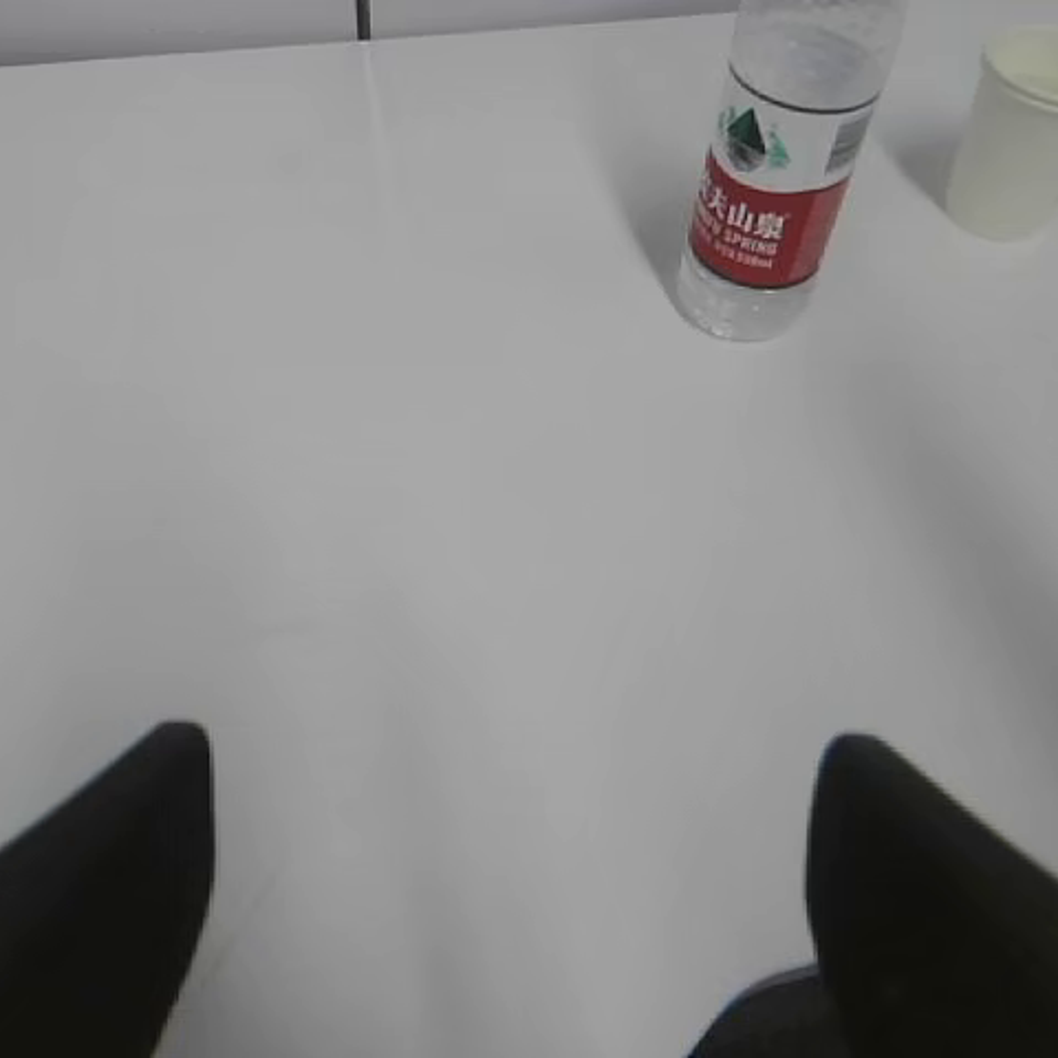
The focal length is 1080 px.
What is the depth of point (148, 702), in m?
0.37
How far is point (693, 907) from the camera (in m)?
0.33
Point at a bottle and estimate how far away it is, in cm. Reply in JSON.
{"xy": [772, 186], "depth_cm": 43.7}
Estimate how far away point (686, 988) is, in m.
0.32
